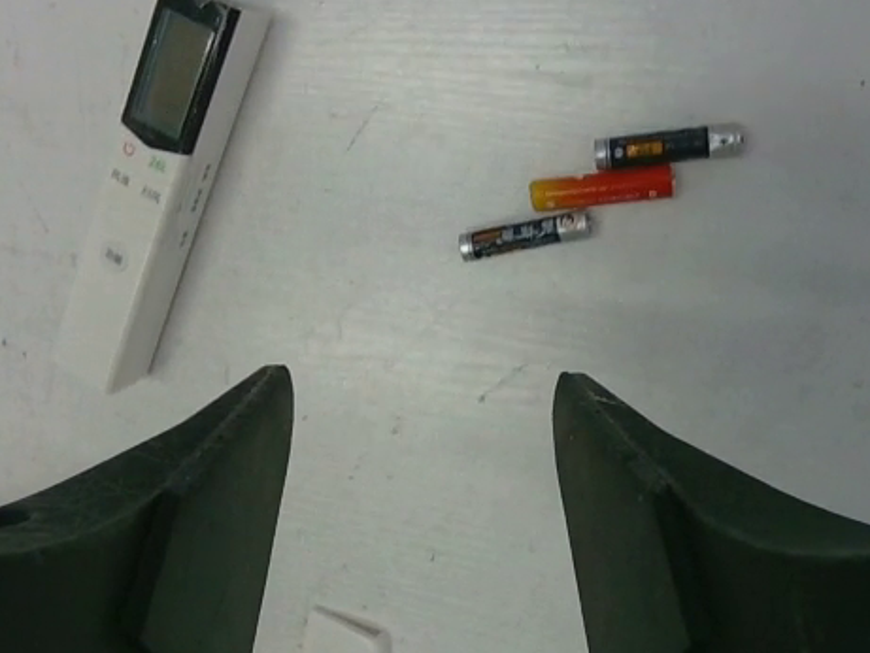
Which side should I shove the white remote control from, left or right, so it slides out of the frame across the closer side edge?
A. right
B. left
A
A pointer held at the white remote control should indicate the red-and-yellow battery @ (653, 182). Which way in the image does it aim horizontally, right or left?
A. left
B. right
B
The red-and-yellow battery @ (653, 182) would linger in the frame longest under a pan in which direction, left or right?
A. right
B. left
A
